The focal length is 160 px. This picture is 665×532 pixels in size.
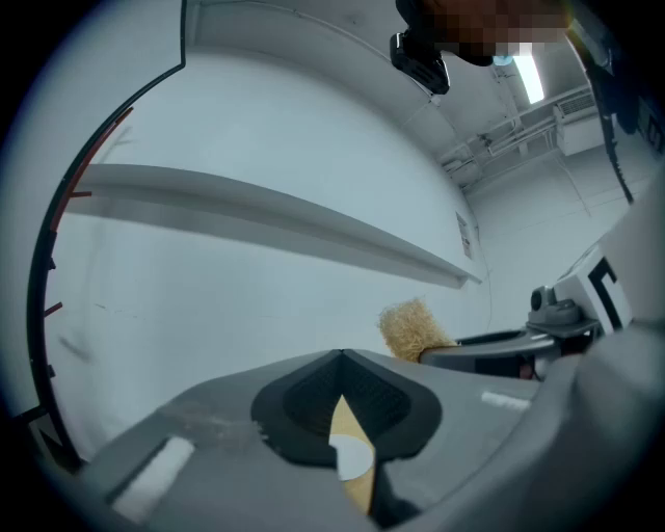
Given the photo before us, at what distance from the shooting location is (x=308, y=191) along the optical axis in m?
0.535

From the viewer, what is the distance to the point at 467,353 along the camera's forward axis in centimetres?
8.6

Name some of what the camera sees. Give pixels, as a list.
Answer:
- plate (351, 457)

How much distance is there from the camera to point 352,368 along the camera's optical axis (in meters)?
0.094

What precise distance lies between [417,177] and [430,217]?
367 mm

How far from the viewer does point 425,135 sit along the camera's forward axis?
1.402 metres

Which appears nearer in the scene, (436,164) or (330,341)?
(330,341)

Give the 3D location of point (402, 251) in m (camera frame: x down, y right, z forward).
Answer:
(-0.108, 0.425, 0.943)

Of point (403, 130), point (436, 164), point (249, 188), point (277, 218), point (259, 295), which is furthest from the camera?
point (436, 164)

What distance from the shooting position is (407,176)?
0.977m

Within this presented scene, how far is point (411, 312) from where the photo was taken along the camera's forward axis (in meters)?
0.141

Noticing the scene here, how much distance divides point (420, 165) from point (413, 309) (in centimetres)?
159.7

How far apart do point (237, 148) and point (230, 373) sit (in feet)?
2.616

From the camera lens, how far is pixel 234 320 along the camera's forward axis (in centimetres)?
47.8

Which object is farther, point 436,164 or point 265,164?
point 436,164

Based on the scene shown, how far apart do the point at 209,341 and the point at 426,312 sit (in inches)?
24.58

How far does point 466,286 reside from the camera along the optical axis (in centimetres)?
151.8

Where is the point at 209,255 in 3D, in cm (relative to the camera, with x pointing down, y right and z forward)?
(-5.0, -44.6, 46.7)
